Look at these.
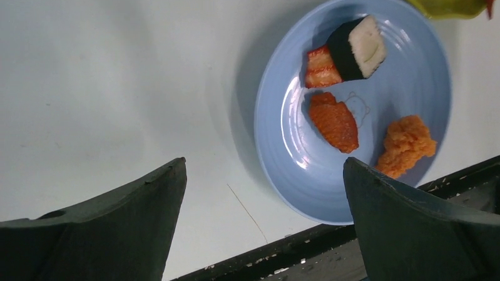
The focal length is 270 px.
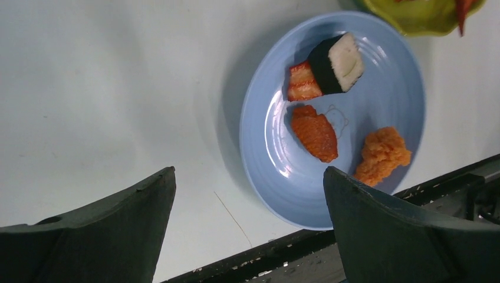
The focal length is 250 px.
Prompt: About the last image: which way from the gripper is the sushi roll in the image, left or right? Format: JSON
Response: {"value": "right"}

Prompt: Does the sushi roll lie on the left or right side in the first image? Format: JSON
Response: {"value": "right"}

